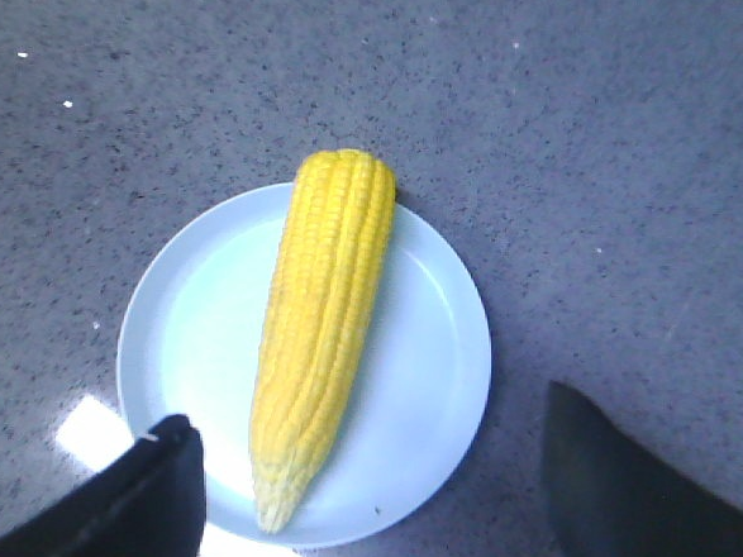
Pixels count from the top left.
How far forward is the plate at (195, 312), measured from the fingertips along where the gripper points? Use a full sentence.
Along the tool axis, the plate at (195, 312) sits beyond the tool tip by 20.0cm.

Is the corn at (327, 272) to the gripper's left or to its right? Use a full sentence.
Aligning the TCP with the corn at (327, 272) requires a shift to the left.

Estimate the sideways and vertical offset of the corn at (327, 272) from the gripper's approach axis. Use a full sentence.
In the end effector's frame, pointing the fingers straight at the corn at (327, 272) calls for a shift of 2.1cm left and 2.1cm down.

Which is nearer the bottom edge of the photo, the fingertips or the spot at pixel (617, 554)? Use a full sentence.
The spot at pixel (617, 554) is closer to the bottom edge than the fingertips.

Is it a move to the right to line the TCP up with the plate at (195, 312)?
nope

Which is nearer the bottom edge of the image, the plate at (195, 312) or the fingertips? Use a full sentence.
The fingertips are closer to the bottom edge than the plate at (195, 312).

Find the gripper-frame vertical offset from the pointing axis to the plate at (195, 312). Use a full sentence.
The TCP, moving up or down in the gripper frame to center on the plate at (195, 312), needs to go 5.7cm down.

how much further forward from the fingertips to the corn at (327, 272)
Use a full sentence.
The corn at (327, 272) lies ahead of the gripper tips, along the gripper axis, by 16.2cm.

